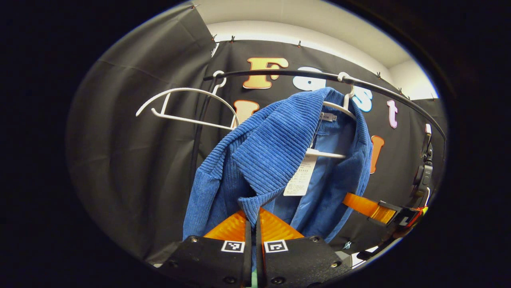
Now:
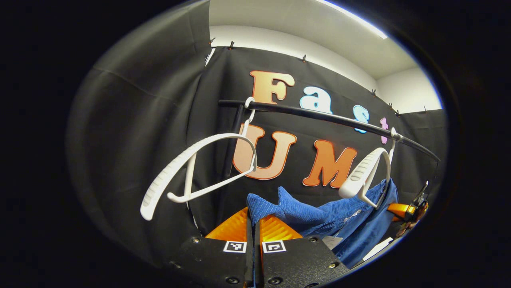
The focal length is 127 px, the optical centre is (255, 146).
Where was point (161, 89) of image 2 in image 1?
[172, 78]
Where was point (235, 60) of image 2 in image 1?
[235, 51]
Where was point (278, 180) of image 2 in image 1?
hidden
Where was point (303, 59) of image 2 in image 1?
[298, 44]
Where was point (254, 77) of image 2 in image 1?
[251, 62]
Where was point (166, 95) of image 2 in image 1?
[176, 81]
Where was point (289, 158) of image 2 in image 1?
hidden
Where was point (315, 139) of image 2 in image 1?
hidden
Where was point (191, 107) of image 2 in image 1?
hidden
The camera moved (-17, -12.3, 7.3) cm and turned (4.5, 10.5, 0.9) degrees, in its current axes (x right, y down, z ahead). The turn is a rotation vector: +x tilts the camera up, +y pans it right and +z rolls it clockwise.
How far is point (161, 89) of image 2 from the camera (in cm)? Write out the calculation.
Same point in image 1: (172, 78)
Lens distortion: too large to triangulate
Depth by eye ≈ 35.8 cm
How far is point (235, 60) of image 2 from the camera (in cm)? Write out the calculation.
Same point in image 1: (235, 51)
Lens distortion: too large to triangulate
Depth by eye ≈ 70.8 cm
